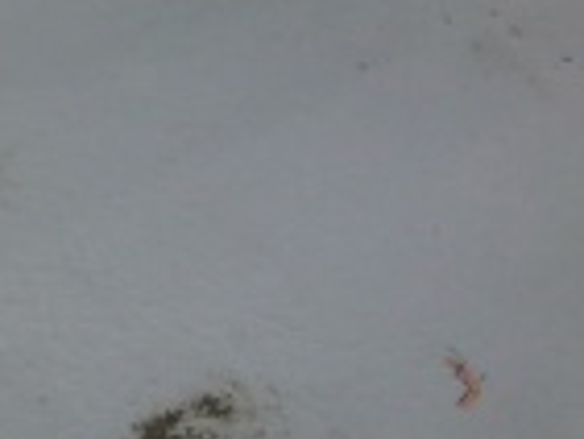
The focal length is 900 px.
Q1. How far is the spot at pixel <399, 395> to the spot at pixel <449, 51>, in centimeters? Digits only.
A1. 12.1

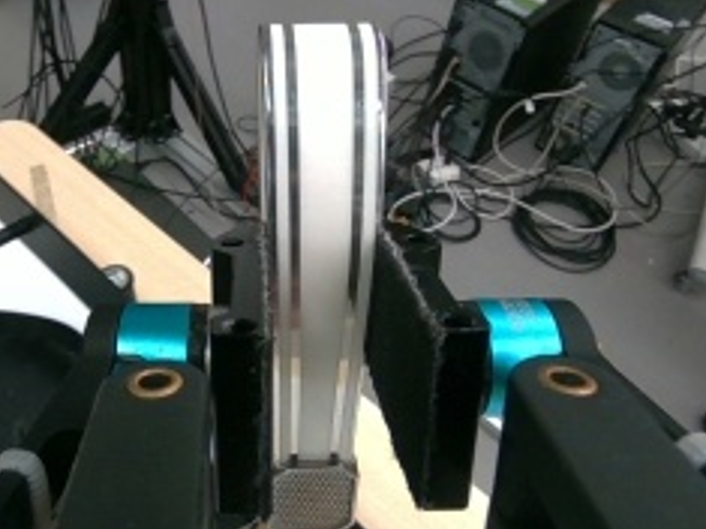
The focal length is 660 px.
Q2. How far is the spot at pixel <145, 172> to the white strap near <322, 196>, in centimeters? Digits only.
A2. 132.0

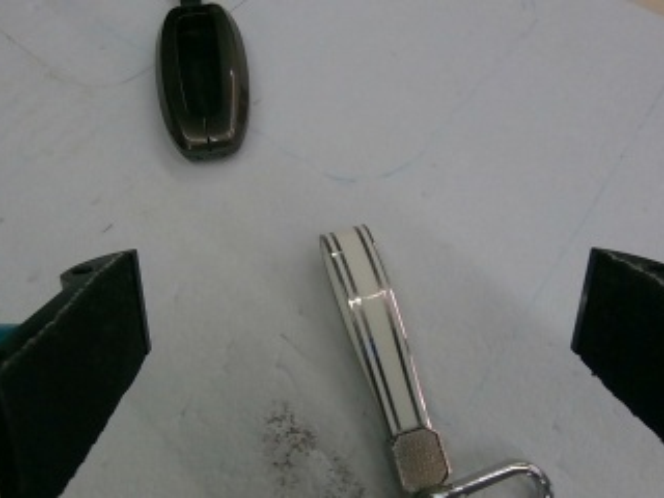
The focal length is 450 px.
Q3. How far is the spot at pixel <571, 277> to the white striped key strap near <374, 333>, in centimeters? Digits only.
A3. 8.8

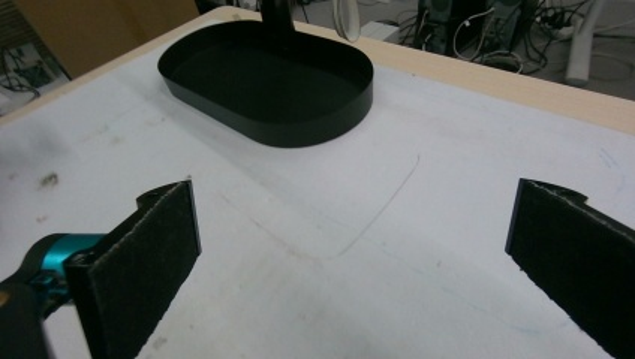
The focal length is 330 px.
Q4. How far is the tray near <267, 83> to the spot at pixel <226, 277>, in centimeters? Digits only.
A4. 24.5

